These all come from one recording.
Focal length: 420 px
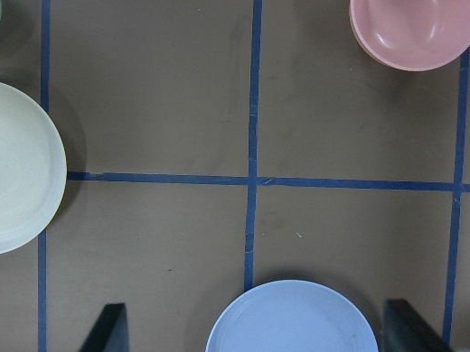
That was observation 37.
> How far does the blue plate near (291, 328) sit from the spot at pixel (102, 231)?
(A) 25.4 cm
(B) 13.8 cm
(A)
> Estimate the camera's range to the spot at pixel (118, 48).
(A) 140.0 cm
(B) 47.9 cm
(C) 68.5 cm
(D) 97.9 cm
(B)
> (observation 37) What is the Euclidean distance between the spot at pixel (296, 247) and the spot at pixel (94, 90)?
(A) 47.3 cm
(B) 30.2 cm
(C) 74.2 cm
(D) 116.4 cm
(B)
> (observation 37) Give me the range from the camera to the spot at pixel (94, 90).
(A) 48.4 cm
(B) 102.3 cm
(A)
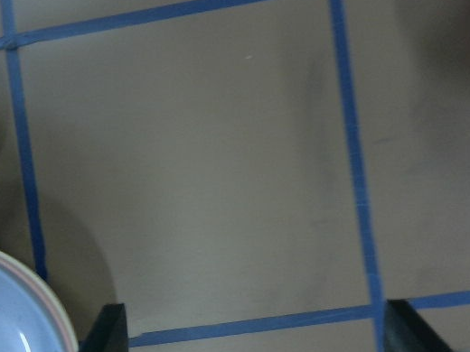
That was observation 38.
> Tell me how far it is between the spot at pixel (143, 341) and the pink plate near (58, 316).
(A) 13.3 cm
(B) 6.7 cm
(B)
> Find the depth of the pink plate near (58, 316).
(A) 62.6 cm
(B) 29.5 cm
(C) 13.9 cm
(B)
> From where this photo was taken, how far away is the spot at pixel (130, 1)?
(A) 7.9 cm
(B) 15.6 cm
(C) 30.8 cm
(C)
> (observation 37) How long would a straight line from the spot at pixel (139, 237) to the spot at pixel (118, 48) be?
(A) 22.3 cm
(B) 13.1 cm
(A)
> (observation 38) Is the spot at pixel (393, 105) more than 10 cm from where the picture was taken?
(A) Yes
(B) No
(A)
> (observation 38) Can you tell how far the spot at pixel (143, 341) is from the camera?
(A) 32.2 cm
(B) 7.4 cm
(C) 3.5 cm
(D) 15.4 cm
(A)
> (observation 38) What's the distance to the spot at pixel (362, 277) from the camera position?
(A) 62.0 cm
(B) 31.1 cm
(B)
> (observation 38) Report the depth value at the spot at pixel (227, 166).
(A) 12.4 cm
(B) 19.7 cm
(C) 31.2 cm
(C)
